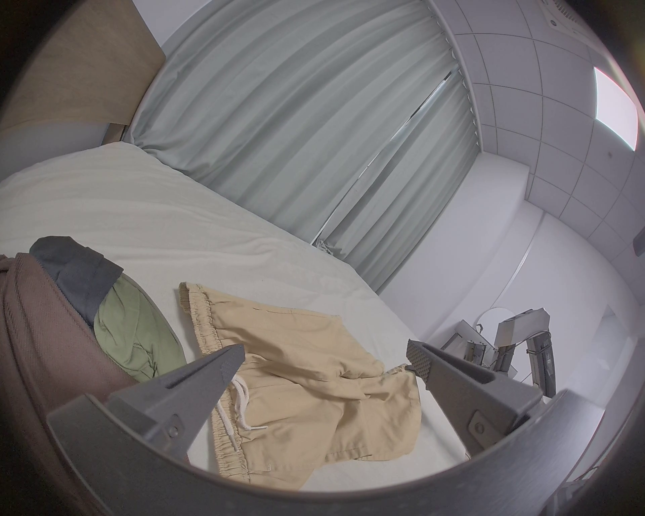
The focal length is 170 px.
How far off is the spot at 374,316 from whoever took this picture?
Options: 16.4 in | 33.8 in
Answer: 33.8 in
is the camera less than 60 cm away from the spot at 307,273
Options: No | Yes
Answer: No
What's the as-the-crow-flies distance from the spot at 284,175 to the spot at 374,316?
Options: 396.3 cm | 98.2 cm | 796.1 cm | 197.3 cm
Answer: 98.2 cm
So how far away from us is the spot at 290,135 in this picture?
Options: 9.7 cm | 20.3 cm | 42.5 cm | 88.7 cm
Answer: 88.7 cm
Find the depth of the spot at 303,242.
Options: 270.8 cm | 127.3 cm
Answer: 127.3 cm
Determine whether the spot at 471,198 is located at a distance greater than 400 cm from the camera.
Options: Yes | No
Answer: No
